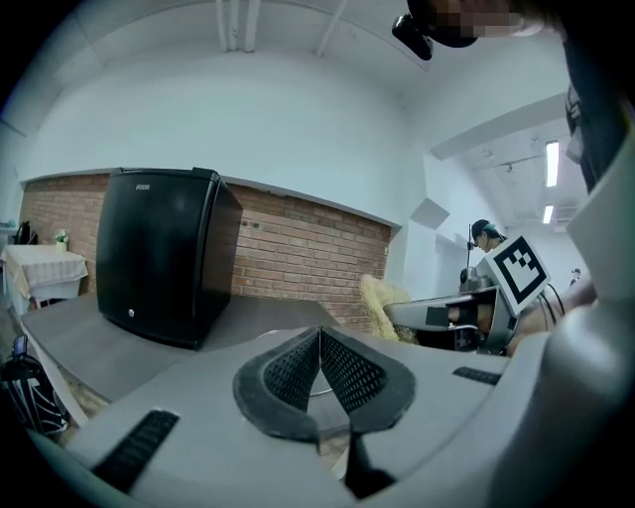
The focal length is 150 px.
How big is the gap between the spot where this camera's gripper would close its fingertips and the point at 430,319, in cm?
11.7

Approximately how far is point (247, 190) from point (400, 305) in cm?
100.0

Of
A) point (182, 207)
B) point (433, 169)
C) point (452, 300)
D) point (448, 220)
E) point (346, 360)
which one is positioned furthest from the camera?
point (448, 220)

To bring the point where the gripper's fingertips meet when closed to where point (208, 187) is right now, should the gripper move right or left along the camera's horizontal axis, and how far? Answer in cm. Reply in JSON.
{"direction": "left", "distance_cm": 27.9}

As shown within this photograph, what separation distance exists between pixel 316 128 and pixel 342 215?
2.138 feet

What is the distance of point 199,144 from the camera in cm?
62.0

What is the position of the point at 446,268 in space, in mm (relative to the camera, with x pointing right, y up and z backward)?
(1381, -164, -1304)

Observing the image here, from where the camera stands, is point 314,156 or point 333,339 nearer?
point 333,339

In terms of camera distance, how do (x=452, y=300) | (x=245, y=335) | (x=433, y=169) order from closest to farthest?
(x=452, y=300)
(x=245, y=335)
(x=433, y=169)

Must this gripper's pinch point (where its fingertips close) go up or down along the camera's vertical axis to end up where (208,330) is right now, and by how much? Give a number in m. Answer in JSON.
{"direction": "down", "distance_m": 0.209}

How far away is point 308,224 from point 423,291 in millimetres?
1102

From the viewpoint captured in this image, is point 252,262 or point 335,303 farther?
point 335,303

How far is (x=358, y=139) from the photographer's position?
0.963 metres

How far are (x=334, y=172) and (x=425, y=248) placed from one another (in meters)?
0.965

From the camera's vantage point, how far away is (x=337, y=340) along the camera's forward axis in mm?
84

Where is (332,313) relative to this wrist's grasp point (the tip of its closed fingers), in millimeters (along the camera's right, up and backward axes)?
(106, -396, -960)

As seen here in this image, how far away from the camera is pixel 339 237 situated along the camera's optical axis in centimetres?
107.7

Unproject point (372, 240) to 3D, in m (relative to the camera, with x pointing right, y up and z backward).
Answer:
(0.447, 0.102, -1.173)

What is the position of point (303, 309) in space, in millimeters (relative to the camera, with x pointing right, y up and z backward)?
(-84, -325, -833)

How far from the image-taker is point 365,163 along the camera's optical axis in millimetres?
982

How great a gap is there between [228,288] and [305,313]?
40.9 centimetres

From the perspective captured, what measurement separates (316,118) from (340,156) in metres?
0.342

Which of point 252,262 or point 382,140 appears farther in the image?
point 382,140

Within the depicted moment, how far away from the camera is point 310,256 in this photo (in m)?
1.007

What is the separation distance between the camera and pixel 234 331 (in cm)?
46.3

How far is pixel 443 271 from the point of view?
127.7 centimetres

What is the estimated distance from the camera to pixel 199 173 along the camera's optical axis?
0.955 feet
